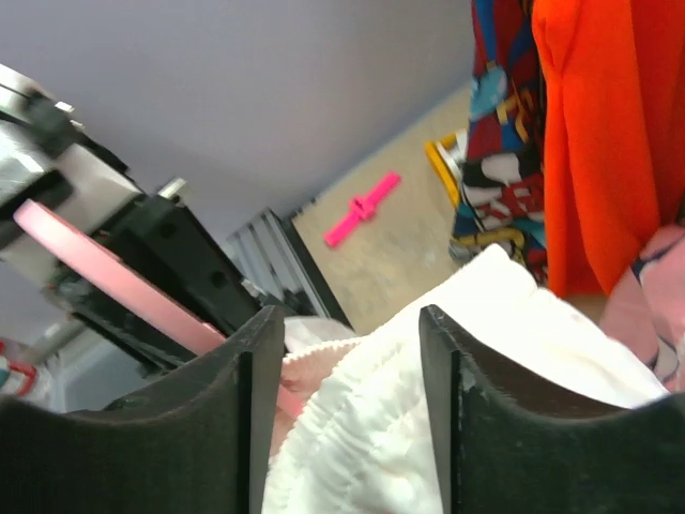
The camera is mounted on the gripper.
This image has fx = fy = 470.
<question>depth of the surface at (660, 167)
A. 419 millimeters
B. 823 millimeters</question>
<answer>A.</answer>
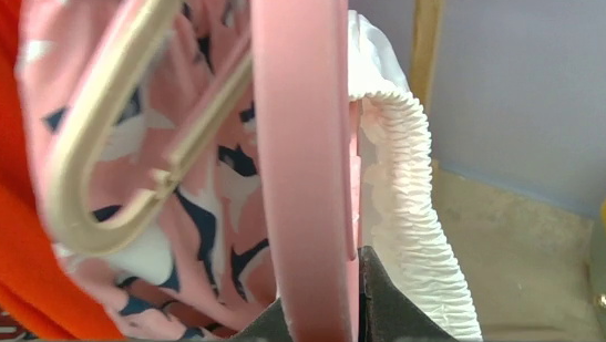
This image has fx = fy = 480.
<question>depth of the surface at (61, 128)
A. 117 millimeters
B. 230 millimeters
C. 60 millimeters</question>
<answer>B.</answer>
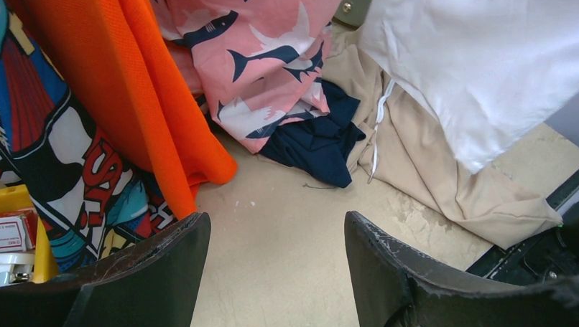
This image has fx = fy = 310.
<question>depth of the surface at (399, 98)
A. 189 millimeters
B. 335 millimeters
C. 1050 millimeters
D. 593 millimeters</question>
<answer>D.</answer>
